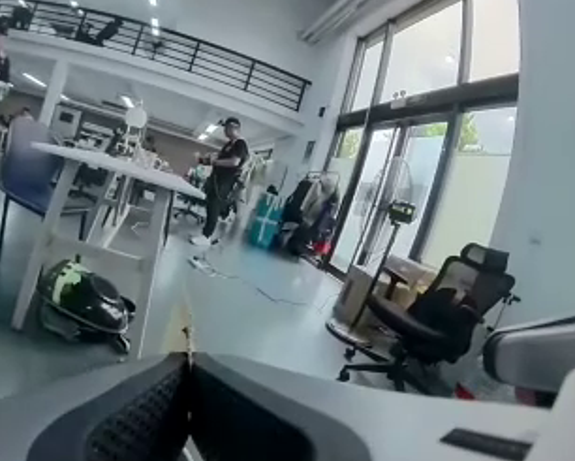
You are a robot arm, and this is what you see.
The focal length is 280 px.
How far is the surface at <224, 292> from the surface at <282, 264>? about 6.0 ft
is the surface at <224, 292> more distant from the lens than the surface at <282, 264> no
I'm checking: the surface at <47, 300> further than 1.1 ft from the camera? yes
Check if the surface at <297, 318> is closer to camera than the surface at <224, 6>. yes
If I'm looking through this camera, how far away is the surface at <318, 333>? about 7.0 ft
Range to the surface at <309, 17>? about 17.1 ft
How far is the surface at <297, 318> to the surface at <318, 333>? about 0.7 ft
